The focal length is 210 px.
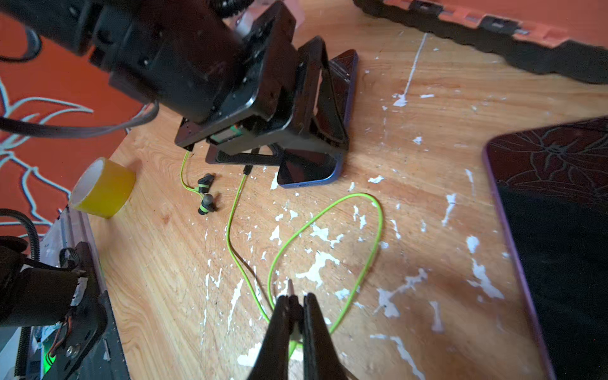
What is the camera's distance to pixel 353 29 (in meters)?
0.27

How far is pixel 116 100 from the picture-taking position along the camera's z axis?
19.86 inches

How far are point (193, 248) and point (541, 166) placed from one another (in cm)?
29.9

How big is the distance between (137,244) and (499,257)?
38.7cm

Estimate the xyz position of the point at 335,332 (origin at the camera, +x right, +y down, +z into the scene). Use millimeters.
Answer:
(26, 94, 145)

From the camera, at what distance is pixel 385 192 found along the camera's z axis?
0.17 meters

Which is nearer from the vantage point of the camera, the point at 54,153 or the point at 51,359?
the point at 51,359

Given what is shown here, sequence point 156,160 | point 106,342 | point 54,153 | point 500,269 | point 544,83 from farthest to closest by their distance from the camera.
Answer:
point 54,153, point 156,160, point 106,342, point 544,83, point 500,269

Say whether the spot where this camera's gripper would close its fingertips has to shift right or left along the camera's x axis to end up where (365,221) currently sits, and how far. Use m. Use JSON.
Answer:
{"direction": "right", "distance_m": 0.052}

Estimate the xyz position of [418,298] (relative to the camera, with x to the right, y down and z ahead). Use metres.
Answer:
(0.075, 0.066, 0.132)

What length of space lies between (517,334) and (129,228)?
429mm

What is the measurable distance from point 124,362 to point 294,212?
0.24m

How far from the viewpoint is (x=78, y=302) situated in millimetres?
289

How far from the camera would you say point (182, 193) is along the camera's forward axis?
0.982ft

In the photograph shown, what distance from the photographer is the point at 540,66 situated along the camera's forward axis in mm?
145

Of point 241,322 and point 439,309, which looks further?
point 241,322

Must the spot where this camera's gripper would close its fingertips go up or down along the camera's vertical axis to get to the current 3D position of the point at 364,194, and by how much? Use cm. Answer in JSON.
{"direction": "up", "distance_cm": 4.4}

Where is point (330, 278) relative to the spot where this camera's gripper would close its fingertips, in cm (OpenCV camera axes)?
(2.4, 1.5, 6.6)

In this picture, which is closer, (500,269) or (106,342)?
(500,269)

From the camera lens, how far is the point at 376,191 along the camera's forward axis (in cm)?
17.2

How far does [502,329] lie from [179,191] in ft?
1.12

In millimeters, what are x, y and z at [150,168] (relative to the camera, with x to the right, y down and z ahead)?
(-258, -27, 375)

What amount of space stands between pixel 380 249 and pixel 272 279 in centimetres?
9.3

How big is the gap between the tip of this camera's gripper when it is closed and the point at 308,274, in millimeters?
77

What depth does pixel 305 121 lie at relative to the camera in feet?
0.41

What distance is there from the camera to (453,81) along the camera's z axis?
0.587 ft

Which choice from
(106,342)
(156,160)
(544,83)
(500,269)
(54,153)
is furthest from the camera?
(54,153)
